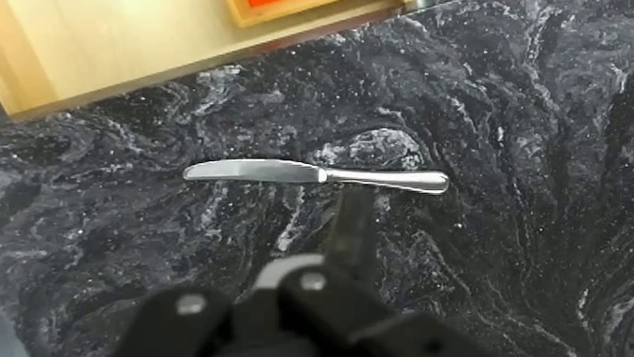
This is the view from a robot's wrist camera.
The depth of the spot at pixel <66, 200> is 61.9 cm.
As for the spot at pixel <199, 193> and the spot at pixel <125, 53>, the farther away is the spot at pixel <125, 53>.
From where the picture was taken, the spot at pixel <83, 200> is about 62.0 cm away.
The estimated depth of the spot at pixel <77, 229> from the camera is 63.2 cm.
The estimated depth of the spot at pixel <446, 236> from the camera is 64.6 cm.
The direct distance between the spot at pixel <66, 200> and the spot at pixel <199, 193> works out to 10.6 cm.
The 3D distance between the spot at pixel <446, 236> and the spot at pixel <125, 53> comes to 36.6 cm.
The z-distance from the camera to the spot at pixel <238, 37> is 70.6 cm.
